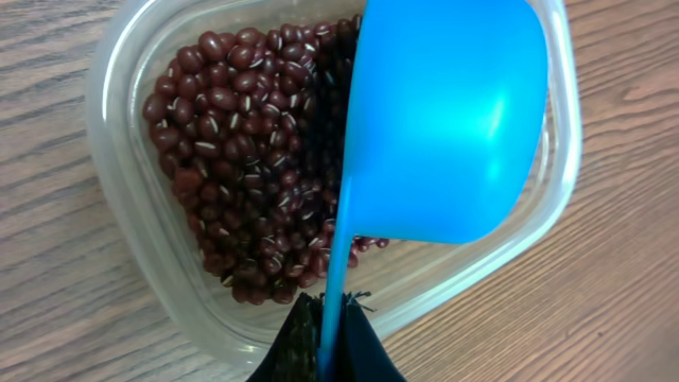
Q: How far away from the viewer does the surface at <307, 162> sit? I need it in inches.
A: The surface at <307, 162> sits about 5 in away.
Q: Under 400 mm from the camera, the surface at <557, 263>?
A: Yes.
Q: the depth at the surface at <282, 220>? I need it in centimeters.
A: Its depth is about 12 cm.
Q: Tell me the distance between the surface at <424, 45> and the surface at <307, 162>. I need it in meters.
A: Looks like 0.06 m.
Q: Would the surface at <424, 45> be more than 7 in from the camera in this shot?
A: No.
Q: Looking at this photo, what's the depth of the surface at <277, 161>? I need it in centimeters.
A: 12 cm from the camera.
